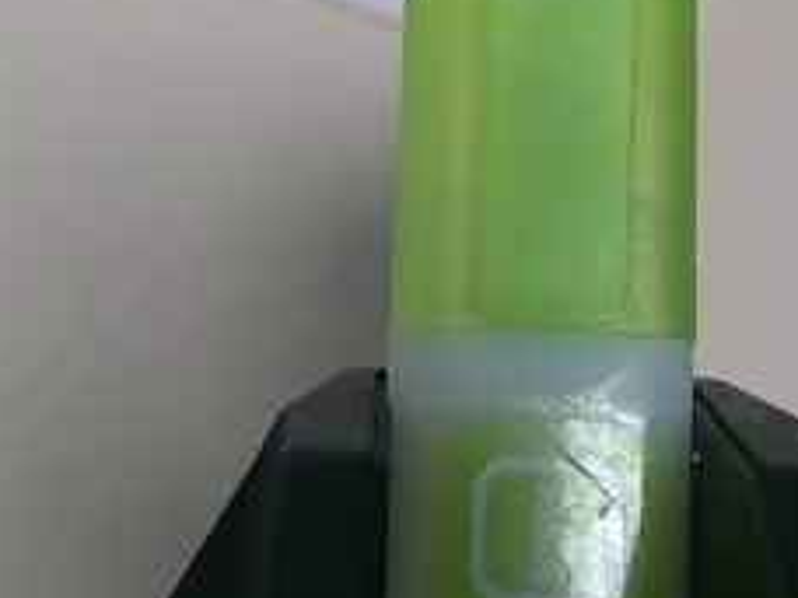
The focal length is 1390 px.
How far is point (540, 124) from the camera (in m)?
0.105
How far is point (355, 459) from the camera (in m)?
0.099
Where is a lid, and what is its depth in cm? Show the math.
Location: (551, 54)
Edges: (403, 135), (693, 143)
Span in pixels = √((693 - 403)² + (143 - 135)²) = 290 px
True span ≈ 2.3 cm
Depth = focal length · true span / span in pixels = 1390 · 2.3 / 290 = 11.0 cm
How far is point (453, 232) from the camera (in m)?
0.105
